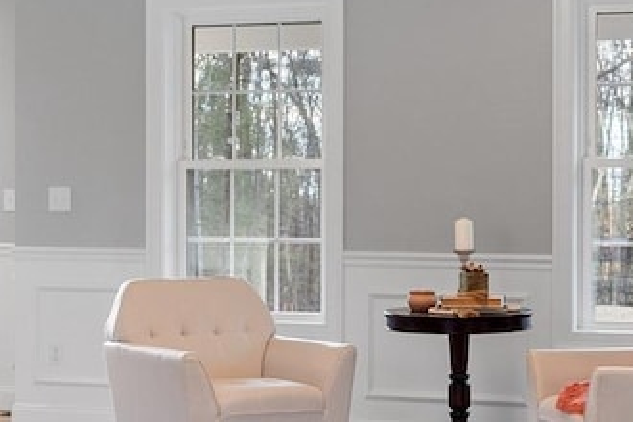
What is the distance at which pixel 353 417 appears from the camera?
6.75 meters

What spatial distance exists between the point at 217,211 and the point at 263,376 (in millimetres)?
1449

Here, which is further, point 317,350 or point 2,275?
point 2,275

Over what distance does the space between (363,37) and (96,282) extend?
1.80m

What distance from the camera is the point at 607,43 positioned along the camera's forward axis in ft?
21.3

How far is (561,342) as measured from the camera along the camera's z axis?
6.42 m

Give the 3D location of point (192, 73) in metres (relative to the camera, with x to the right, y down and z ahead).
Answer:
(-0.61, -0.67, 7.17)

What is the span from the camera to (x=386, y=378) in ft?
22.0

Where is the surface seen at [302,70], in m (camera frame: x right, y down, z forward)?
(-0.07, -0.67, 6.95)

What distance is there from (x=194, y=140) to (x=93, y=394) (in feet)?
4.38

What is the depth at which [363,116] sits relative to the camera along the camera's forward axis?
6.72 meters

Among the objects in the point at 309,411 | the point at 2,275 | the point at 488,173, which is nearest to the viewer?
the point at 309,411

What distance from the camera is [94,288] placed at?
7186mm

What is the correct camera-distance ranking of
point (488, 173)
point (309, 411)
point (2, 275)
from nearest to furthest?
point (309, 411), point (488, 173), point (2, 275)

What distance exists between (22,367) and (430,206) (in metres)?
2.26

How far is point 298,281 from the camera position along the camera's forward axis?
695cm

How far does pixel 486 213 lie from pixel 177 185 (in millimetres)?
1577

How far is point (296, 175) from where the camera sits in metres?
6.96

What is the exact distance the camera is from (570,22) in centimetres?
640

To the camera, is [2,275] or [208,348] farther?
[2,275]

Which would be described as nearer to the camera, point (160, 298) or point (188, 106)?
point (160, 298)

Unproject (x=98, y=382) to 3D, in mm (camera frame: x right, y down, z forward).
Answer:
(-1060, 837, 7161)

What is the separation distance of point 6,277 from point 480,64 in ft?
9.75
